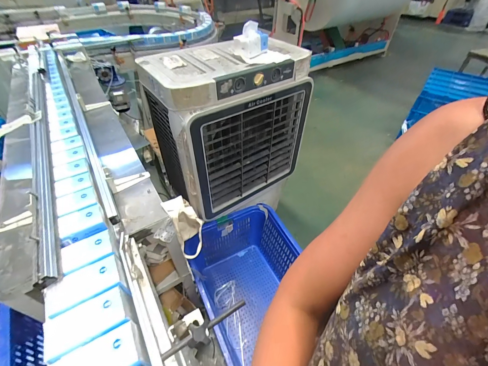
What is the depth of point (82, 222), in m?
0.520
